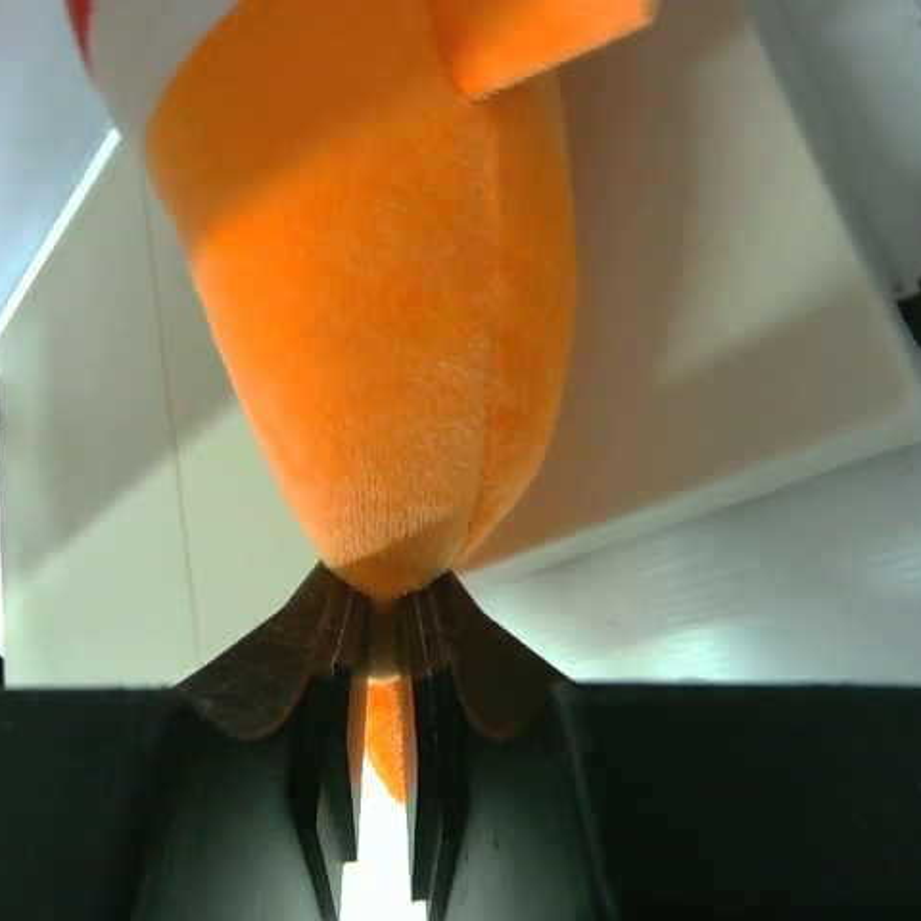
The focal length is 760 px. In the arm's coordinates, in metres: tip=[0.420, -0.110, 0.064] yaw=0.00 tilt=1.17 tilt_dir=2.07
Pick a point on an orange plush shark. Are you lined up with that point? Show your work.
Orange plush shark: at (355, 158)
Spot straight below the gripper: (482, 548)
Offset right in the image ~ 0.033 m (measured in the arm's xy plane; from this camera angle, the point appears left of the landing spot)
Offset up in the image ~ 0.059 m
Image right, in the arm's axes = (cos(yaw), sin(yaw)) = (cos(0.00), sin(0.00)) = (1.000, 0.000)
Image up, in the arm's axes = (-sin(yaw), cos(yaw)) = (0.000, 1.000)
Move = offset right * image right + offset up * image up = 0.033 * (1.000, 0.000) + 0.059 * (0.000, 1.000) = (0.033, 0.059) m
Target = tip + move = (0.420, -0.110) + (0.033, 0.059) = (0.453, -0.051) m
Length of the move = sqrt(0.033**2 + 0.059**2) = 0.068 m
Lined up (within 0.02 m)? 0.068 >= 0.02, so no
